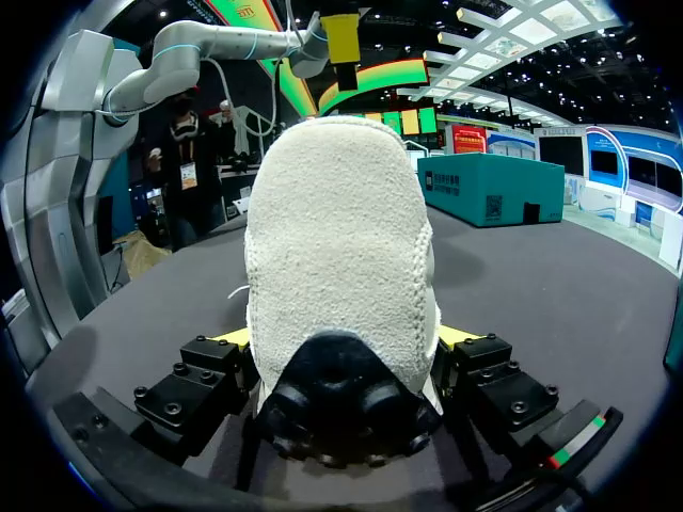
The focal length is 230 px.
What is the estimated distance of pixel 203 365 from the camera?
61mm

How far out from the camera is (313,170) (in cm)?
7.2

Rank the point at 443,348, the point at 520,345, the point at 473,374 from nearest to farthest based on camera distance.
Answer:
the point at 473,374 → the point at 443,348 → the point at 520,345

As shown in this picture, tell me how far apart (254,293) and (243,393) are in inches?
1.78

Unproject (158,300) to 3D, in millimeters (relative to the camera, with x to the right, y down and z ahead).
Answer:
(-230, 67, 200)

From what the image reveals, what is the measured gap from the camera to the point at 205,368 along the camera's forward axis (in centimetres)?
6.1

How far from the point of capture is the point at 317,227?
70 mm

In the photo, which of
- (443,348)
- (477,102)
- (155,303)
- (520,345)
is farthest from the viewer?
(477,102)

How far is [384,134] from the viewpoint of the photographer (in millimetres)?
75

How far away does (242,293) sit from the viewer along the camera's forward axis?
0.710ft

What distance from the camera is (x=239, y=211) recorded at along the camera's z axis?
2006 millimetres

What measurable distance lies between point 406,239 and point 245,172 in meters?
2.488

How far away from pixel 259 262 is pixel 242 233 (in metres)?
0.462

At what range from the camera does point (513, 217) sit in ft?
1.196

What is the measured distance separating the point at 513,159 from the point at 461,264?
0.909 feet

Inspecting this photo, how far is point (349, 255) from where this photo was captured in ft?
0.226

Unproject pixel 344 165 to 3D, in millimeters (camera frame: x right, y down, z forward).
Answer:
(-1, -26, 72)

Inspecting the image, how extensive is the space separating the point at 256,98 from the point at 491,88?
7.372 m

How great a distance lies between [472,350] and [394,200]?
0.062m

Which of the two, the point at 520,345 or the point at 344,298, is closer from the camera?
the point at 344,298

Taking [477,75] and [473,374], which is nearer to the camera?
[473,374]

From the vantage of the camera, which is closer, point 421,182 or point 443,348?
point 443,348

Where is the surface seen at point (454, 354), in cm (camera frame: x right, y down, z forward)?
(4.2, 4.3, 7.4)
